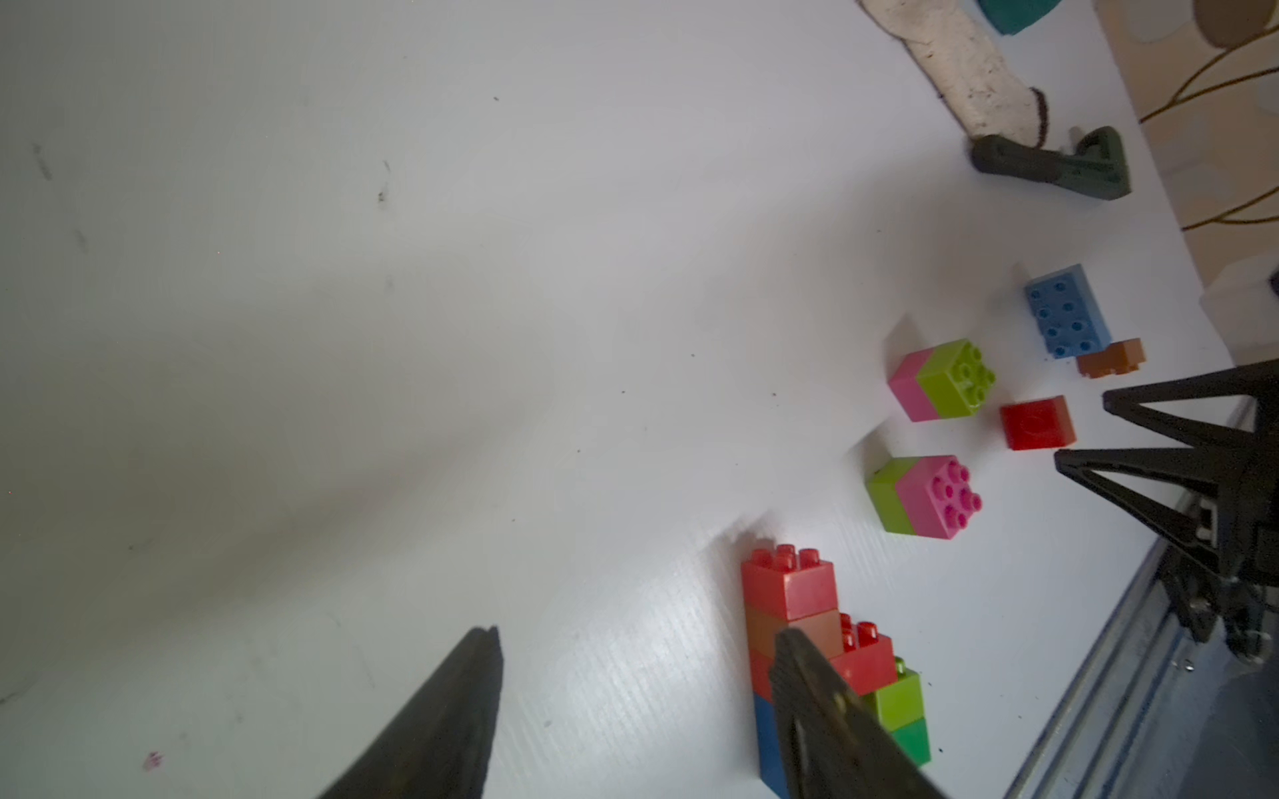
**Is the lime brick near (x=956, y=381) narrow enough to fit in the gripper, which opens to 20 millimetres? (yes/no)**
no

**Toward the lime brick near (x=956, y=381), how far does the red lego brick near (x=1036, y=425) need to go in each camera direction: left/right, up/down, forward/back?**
101 millimetres to the left, 28 millimetres up, 61 millimetres back

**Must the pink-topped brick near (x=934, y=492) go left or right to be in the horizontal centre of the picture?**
left

